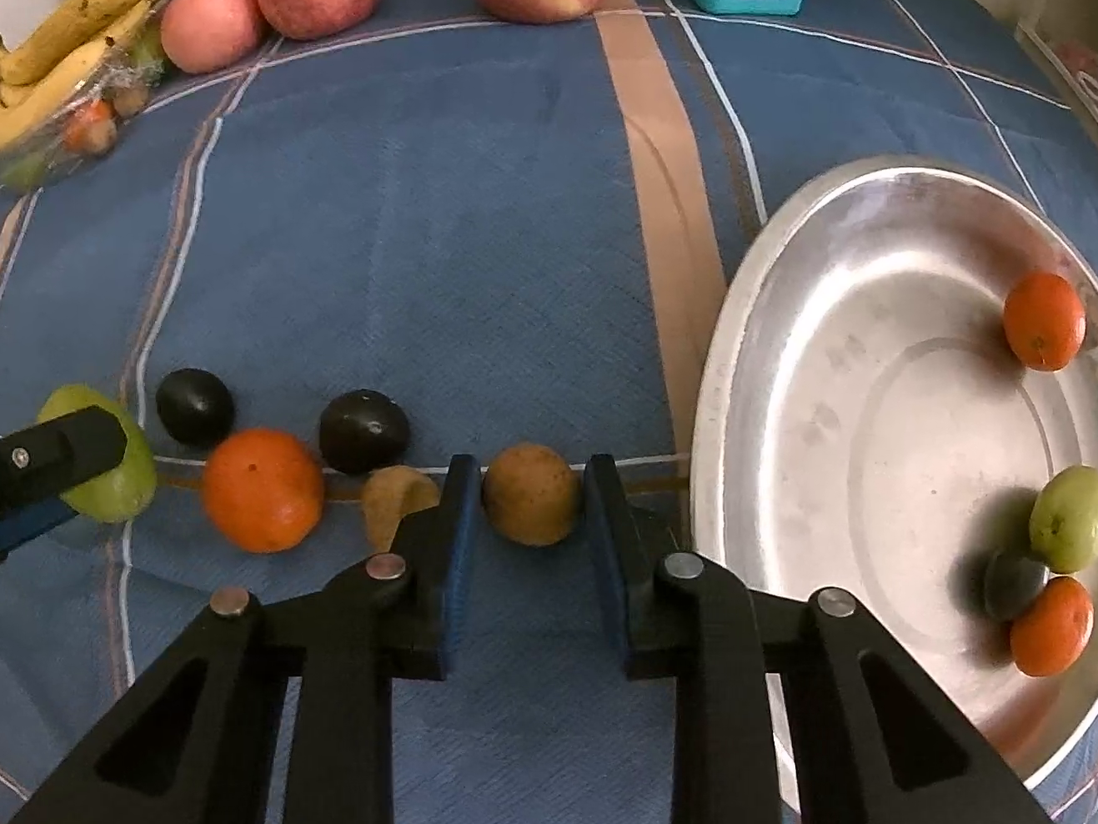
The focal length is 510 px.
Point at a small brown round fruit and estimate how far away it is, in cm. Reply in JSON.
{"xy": [530, 489], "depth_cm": 11.4}
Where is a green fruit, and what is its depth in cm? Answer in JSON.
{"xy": [118, 494], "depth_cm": 10.7}
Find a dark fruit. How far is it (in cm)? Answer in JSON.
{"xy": [363, 426], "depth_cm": 12.8}
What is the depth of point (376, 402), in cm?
13.2
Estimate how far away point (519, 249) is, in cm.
16.4
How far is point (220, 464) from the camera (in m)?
0.117
